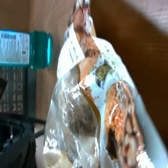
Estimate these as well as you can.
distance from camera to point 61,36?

Around 21.9 cm.

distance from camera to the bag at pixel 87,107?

Around 10.2 cm.

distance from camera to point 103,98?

Around 9.2 cm.

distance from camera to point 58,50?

Around 23.3 cm.

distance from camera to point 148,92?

Around 7.8 cm.

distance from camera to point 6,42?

Around 25.9 cm.

